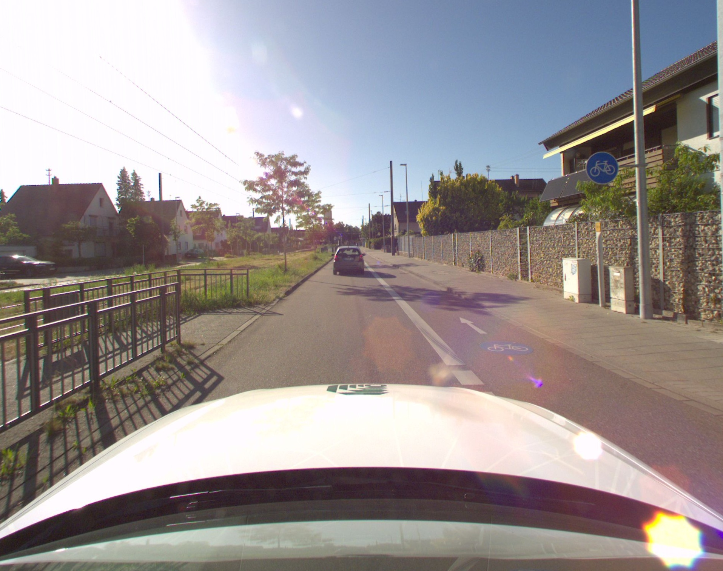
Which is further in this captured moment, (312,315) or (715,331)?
(312,315)

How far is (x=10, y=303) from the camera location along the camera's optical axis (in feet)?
39.5

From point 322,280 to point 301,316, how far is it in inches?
330

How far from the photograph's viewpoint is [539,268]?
11.6 meters

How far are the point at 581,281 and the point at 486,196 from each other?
23.3 metres

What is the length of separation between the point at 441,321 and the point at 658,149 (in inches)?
403

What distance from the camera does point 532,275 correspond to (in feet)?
39.6

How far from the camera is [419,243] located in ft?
101

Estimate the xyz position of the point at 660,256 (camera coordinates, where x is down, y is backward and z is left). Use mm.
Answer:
(-563, -7126, -5698)

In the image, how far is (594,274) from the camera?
9090 millimetres

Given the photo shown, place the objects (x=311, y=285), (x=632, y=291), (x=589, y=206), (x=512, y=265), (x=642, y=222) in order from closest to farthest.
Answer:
1. (x=642, y=222)
2. (x=632, y=291)
3. (x=589, y=206)
4. (x=512, y=265)
5. (x=311, y=285)

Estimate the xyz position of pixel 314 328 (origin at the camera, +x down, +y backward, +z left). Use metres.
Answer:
(0.81, -7.29, 0.92)

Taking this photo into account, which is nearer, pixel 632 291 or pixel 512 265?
pixel 632 291

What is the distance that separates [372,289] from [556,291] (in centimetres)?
569

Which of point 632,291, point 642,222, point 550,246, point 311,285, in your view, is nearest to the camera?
point 642,222

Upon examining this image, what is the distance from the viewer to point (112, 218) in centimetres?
4217

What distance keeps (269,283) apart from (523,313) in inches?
339

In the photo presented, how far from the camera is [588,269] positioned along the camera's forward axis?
8.83m

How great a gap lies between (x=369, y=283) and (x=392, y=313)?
687cm

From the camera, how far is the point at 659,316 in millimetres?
7070

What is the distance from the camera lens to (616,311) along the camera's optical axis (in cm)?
781

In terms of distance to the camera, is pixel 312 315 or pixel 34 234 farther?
pixel 34 234

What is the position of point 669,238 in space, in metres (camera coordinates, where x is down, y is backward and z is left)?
(-0.88, -6.91, -5.71)
